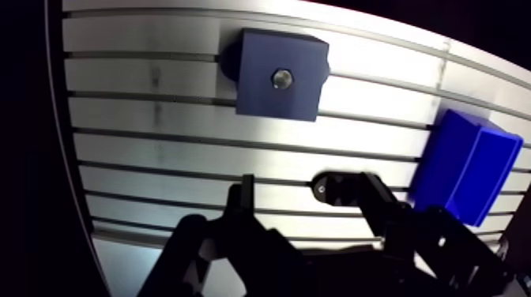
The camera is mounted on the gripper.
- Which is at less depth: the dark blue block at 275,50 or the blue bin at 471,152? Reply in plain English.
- Weighing the dark blue block at 275,50 against the blue bin at 471,152 for camera distance, the nearer is the dark blue block.
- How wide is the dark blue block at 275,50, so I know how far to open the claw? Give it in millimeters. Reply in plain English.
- For the dark blue block at 275,50, the width is 76 millimeters.
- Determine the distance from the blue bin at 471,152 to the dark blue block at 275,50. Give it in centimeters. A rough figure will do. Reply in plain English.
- The vector from the blue bin at 471,152 to the dark blue block at 275,50 has a length of 26 centimeters.
